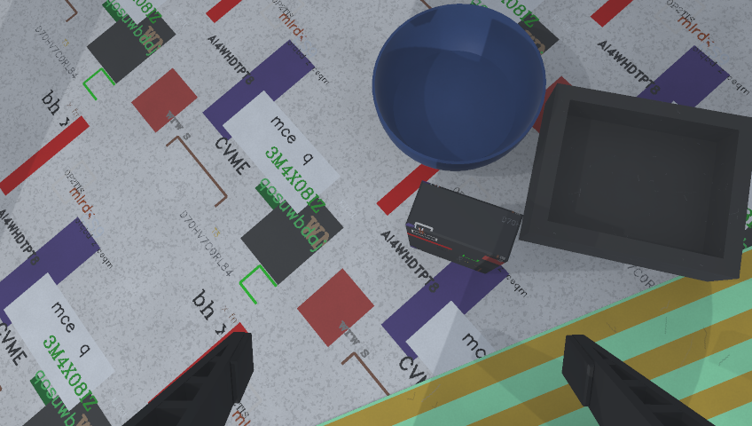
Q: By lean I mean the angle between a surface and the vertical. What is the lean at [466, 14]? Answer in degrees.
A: 3
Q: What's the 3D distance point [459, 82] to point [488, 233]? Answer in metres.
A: 0.112
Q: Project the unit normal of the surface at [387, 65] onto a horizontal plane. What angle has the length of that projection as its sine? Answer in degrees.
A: 80
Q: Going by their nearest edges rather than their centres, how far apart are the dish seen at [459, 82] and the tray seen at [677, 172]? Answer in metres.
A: 0.006
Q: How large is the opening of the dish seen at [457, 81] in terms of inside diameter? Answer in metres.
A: 0.078
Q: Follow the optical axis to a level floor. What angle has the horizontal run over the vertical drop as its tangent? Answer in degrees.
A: 12
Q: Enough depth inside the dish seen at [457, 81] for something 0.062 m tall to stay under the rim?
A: nope
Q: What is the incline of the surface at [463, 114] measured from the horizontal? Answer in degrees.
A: 0
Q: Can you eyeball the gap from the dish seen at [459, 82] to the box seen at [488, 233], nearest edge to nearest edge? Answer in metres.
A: 0.019
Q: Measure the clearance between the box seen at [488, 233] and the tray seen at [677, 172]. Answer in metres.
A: 0.011
